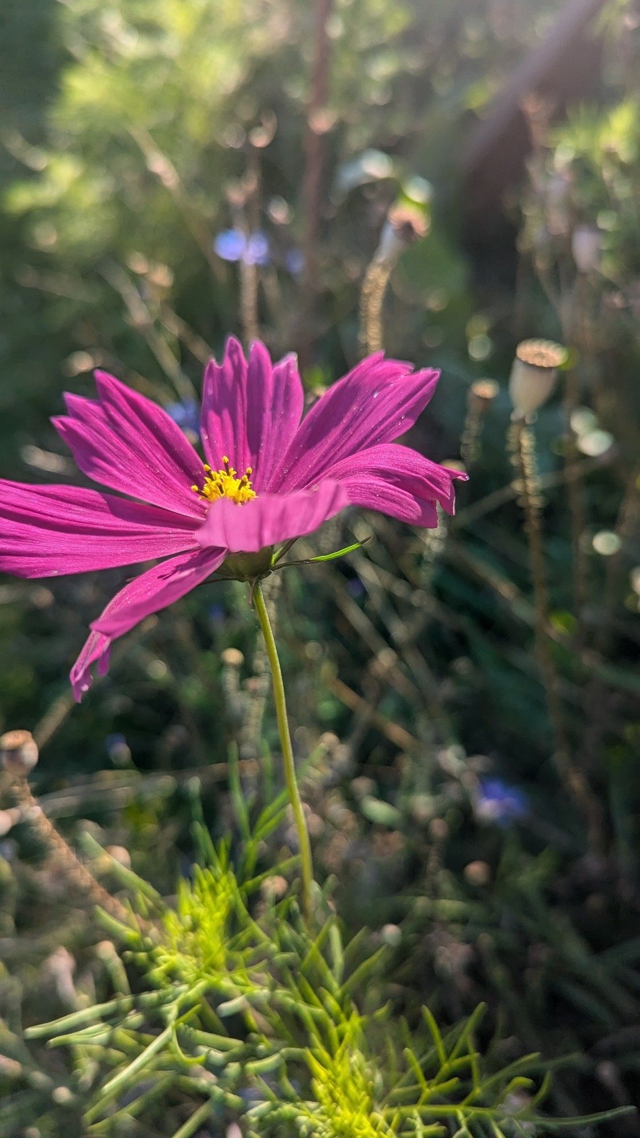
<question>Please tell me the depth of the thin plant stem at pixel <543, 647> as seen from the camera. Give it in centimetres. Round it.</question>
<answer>around 27cm</answer>
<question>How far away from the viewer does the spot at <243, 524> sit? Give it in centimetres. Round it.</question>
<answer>around 17cm</answer>
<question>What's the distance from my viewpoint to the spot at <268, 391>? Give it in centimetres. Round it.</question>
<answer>around 22cm</answer>
